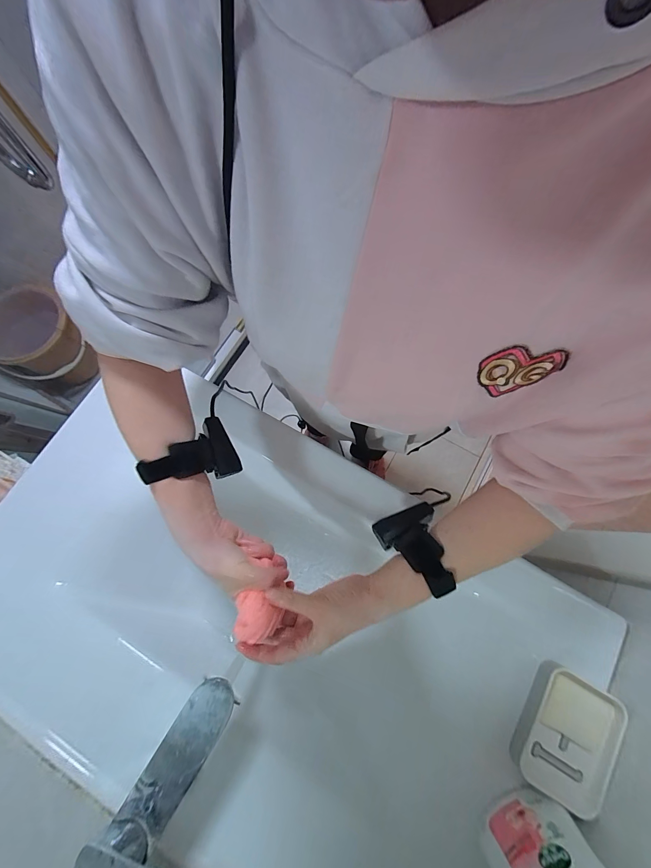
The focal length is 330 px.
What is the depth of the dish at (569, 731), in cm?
37.0
